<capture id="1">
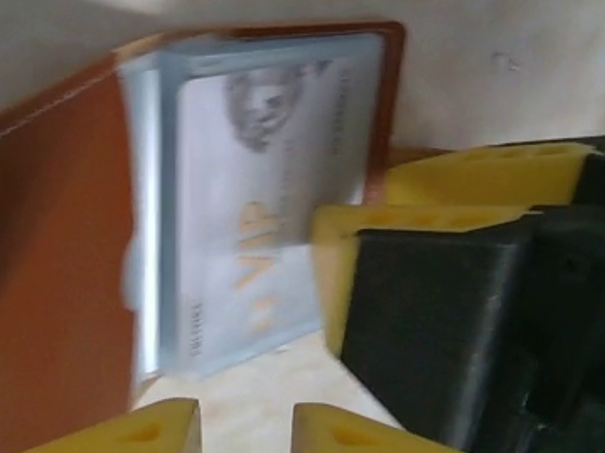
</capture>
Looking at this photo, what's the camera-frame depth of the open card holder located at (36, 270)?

15.7 cm

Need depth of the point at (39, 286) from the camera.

15.9 cm

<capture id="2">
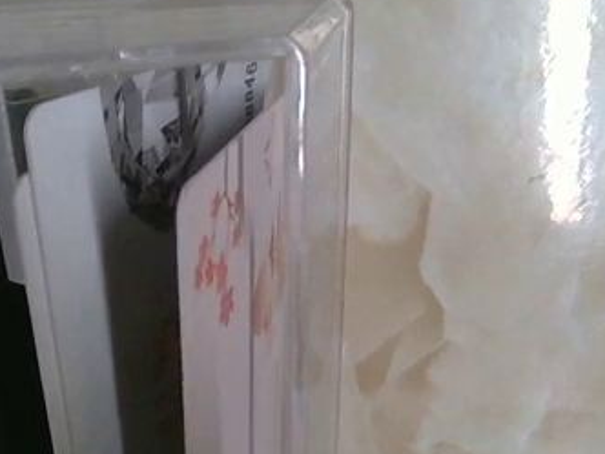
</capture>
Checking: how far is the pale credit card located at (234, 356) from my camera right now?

8.8 cm

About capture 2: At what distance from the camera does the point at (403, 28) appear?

12.8 cm

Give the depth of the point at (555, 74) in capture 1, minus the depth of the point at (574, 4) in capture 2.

12.1 cm

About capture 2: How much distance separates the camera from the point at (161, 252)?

8.8 cm

